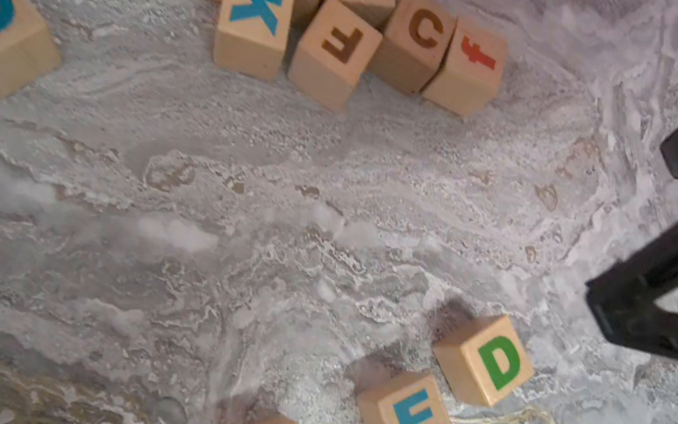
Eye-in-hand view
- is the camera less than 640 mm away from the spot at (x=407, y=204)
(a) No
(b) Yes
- b
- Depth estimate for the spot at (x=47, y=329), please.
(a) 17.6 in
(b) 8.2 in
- b
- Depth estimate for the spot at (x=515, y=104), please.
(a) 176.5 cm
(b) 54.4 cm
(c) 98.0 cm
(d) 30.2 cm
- d
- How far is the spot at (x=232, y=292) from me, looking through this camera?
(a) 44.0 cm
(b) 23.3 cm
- b
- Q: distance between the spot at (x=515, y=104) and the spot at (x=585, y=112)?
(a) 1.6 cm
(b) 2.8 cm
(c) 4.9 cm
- c
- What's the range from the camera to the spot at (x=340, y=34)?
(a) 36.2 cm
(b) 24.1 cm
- b
